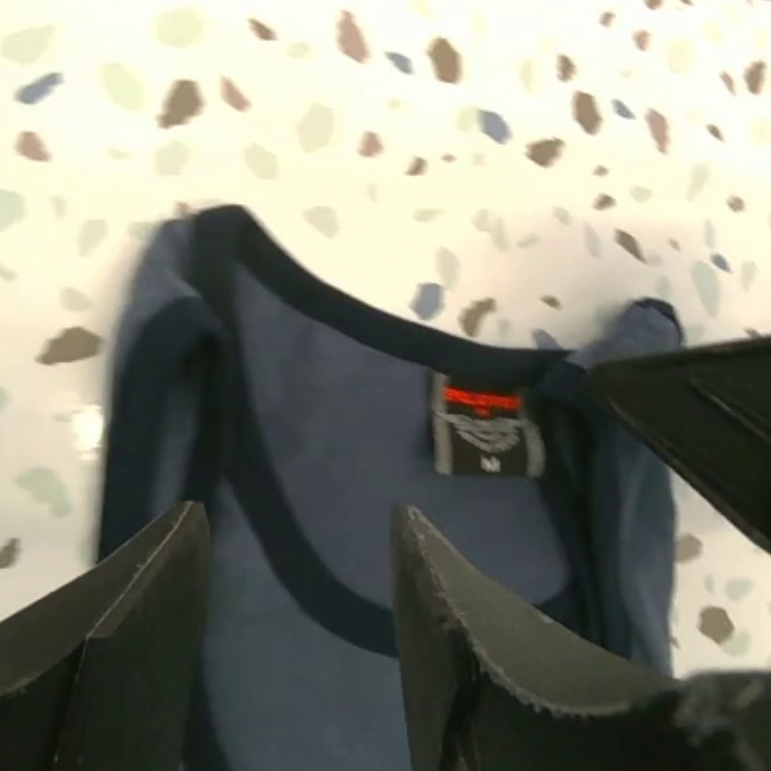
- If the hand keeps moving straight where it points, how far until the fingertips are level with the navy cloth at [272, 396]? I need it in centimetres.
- 9.4cm
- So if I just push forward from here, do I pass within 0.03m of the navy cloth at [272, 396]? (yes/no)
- no
